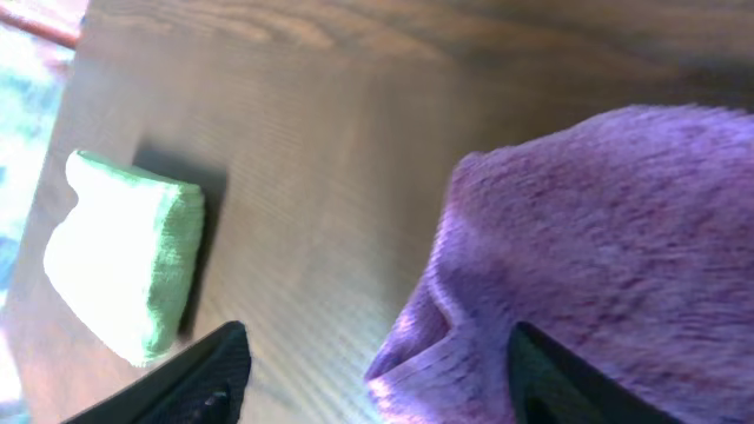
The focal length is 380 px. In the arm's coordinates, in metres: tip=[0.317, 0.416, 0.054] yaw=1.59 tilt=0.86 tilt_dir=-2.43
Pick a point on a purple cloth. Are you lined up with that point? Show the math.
Purple cloth: pixel (595, 237)
Going straight down, the gripper lands at: (405, 343)
Error right in the picture ≈ 0.049 m
Error up in the picture ≈ 0.026 m
Picture right, in the arm's axes = (cos(yaw), sin(yaw)) = (cos(1.59), sin(1.59)) = (-0.019, 1.000)
Picture up, in the arm's axes = (-sin(yaw), cos(yaw)) = (-1.000, -0.019)
Move = error right * picture right + error up * picture up = 0.049 * (-0.019, 1.000) + 0.026 * (-1.000, -0.019) = (-0.027, 0.049) m
Target = tip + move = (0.317, 0.416) + (-0.027, 0.049) = (0.290, 0.465) m
Distance to move = sqrt((-0.027)^2 + 0.049^2) = 0.056 m
Lined up (within 0.02 m)? 0.056 >= 0.02, so no
